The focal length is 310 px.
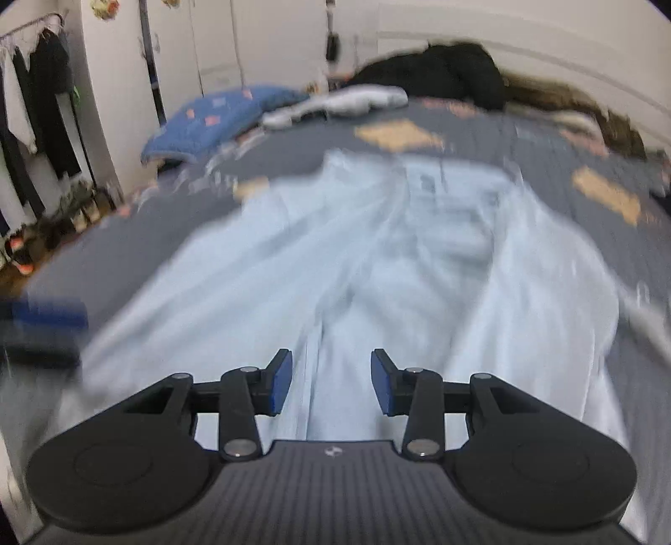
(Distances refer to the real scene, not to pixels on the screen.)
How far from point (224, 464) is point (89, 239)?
0.59 metres

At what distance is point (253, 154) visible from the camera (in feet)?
2.11

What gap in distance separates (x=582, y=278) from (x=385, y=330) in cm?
22.9

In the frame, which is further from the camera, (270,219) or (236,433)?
(270,219)

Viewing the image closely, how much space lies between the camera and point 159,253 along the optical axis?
386mm

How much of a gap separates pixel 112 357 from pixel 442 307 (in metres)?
0.32

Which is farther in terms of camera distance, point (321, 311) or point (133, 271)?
point (133, 271)

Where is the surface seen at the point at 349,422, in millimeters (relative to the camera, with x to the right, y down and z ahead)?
(12, 97, 201)

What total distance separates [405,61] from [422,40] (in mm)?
343

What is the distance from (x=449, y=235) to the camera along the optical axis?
34.8 cm

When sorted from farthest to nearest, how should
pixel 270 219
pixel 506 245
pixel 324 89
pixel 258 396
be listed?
pixel 324 89 → pixel 270 219 → pixel 506 245 → pixel 258 396

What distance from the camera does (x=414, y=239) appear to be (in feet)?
1.13

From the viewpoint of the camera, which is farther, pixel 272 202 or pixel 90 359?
pixel 272 202

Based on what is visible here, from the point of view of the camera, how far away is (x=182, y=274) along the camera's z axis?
0.32m

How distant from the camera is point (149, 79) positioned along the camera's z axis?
4.388ft

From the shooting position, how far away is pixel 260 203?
0.40m

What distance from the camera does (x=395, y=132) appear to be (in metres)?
0.72

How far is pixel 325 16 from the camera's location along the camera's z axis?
1.37 meters

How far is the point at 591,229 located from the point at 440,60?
3.550 ft

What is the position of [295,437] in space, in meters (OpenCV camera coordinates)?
(-0.025, 0.105, 0.192)

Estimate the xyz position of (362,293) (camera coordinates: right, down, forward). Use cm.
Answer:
(2.8, 1.0, 29.2)

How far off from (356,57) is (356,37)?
0.13m

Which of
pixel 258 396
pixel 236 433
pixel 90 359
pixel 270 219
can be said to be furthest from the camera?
pixel 270 219
